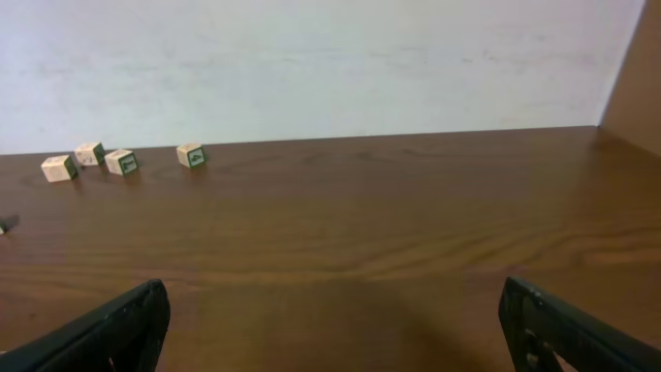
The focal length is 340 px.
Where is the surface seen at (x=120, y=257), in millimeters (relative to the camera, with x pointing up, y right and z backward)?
(-78, -220, -353)

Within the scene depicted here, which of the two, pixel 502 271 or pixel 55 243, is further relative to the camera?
pixel 55 243

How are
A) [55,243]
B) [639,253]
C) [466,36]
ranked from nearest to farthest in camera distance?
[639,253]
[55,243]
[466,36]

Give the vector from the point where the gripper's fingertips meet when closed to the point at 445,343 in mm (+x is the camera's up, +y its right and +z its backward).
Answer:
(-89, 92, -164)

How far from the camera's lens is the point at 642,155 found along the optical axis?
1.725 feet

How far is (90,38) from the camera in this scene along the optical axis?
1.673 feet

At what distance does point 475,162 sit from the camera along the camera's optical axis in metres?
0.519

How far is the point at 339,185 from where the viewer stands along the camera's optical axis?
1.541 ft

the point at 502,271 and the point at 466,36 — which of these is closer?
the point at 502,271

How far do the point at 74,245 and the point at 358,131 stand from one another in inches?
17.65

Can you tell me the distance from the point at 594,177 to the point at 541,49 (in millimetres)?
234

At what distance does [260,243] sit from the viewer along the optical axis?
0.369 meters

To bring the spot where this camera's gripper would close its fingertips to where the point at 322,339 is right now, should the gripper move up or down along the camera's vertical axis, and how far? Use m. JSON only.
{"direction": "down", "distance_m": 0.088}

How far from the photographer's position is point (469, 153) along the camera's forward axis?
21.57 inches

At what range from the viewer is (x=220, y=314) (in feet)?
0.948

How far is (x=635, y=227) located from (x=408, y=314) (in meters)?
0.299

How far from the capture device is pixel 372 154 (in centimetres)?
55.3

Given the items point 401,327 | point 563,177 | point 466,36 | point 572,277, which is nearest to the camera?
point 401,327

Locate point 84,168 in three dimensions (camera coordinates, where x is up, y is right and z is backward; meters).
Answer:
(0.025, -0.390, -0.532)

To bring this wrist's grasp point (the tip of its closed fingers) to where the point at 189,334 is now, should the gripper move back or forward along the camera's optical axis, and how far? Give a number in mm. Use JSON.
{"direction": "forward", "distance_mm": 178}

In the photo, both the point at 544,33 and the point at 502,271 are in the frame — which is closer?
the point at 502,271

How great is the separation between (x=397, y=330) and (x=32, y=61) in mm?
659

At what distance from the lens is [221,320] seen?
283mm

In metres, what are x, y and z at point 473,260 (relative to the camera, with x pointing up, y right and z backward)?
(-0.077, 0.147, -0.336)

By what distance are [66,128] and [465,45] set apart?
2.283ft

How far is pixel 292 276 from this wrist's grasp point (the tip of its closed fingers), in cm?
23.9

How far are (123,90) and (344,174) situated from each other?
1.290 ft
